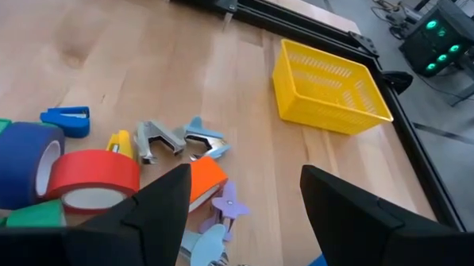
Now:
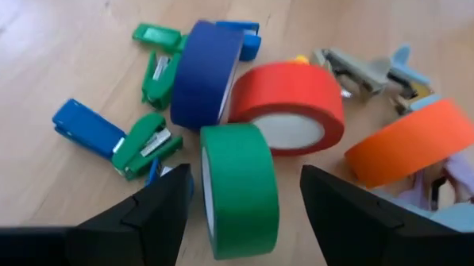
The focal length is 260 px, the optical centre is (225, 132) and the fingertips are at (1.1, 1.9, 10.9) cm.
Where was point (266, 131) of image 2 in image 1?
[77, 200]
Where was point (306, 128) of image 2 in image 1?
[108, 194]
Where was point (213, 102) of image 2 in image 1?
[24, 188]
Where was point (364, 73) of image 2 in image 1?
[170, 138]
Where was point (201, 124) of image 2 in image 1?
[16, 206]
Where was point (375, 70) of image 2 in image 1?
[177, 136]
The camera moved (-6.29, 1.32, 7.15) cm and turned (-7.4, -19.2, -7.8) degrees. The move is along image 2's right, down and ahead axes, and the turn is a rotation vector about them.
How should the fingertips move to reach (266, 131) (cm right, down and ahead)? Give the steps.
Match in image 1: (77, 200)
Lens distortion: small
With the camera's turn undone = (77, 200) rotated by (7.4, 19.2, 7.8) degrees = (174, 147)
Disparity in x = 174 - 266 = -92 px
Pixels from centre = 174 - 225 = -51 px
Depth = (focal length * move right - pixels from centre * move ahead) / disparity = (260 * (-6.29) - (-51) * 7.15) / (-92) = (-1635.4 - (-364.65)) / (-92) = -1270.75 / (-92) = 13.8 cm
Right of the camera = (x - centre x) * depth / focal length = (266 - 225) * 13.8 / 260 = 2.2 cm
Down from the camera = (y - centre y) * depth / focal length = (131 - 132) * 13.8 / 260 = -0.1 cm
From the fingertips = (right, down, depth) - fingertips = (2.2, -0.1, 13.8) - (1.1, 1.9, 10.9) = (1.1, -2.0, 2.9) cm
Would the fingertips close on that exact spot? no
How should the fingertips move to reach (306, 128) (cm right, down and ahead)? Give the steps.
Match in image 1: (108, 194)
Lens distortion: small
With the camera's turn undone = (108, 194) rotated by (7.4, 19.2, 7.8) degrees = (199, 146)
Disparity in x = 199 - 306 = -107 px
Pixels from centre = 199 - 225 = -26 px
Depth = (focal length * move right - pixels from centre * move ahead) / disparity = (260 * (-6.29) - (-26) * 7.15) / (-107) = (-1635.4 - (-185.9)) / (-107) = -1449.5 / (-107) = 13.5 cm
Right of the camera = (x - centre x) * depth / focal length = (306 - 225) * 13.5 / 260 = 4.2 cm
Down from the camera = (y - centre y) * depth / focal length = (128 - 132) * 13.5 / 260 = -0.2 cm
From the fingertips = (right, down, depth) - fingertips = (4.2, -0.2, 13.5) - (1.1, 1.9, 10.9) = (3.1, -2.1, 2.6) cm
Would the fingertips close on that exact spot? no
